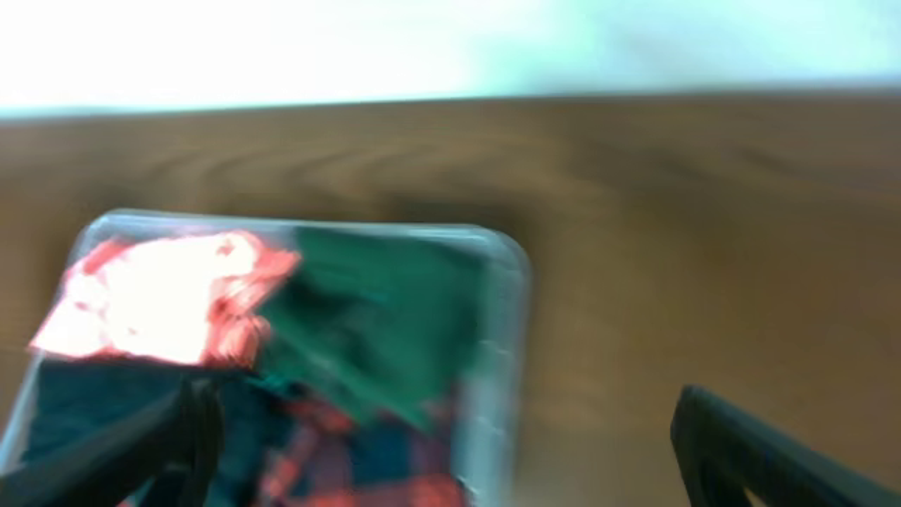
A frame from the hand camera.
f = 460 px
The real-world width of the green garment seen at (x=370, y=314) is close to 16.7 centimetres.
The distance from the green garment seen at (x=370, y=314) to the dark garment seen at (x=92, y=393) is 23.3 centimetres.
